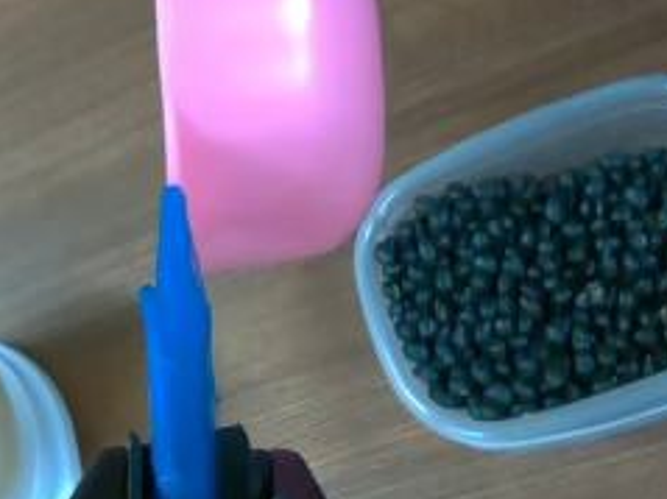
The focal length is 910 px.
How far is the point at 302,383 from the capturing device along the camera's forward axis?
0.45m

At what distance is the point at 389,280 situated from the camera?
0.37 metres

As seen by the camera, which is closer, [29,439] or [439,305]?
[439,305]

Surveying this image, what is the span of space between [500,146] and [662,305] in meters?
0.09

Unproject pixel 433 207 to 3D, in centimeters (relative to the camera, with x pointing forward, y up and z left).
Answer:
(38.0, 1.8, -4.0)

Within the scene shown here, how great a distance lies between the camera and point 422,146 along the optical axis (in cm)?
46.5

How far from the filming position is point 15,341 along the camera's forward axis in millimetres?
497

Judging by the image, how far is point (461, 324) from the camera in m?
0.36

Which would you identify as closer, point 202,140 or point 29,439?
point 202,140

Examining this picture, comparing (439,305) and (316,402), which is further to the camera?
(316,402)

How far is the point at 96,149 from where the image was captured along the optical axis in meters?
0.52

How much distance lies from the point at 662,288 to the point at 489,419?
0.297 ft

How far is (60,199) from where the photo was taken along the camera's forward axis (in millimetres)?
517

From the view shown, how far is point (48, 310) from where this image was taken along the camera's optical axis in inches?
19.61

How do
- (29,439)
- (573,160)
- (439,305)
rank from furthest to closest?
1. (29,439)
2. (573,160)
3. (439,305)

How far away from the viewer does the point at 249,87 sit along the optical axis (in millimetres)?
127

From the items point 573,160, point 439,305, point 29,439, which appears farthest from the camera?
point 29,439

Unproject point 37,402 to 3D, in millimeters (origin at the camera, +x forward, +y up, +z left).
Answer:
(451, -78, 150)

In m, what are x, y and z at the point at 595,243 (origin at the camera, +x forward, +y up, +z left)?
(0.390, 0.003, -0.105)

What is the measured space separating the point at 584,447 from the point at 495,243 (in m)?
0.10

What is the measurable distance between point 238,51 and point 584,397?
0.862ft

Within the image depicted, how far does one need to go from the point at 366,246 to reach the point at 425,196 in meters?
0.03

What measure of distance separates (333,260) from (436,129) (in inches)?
3.32
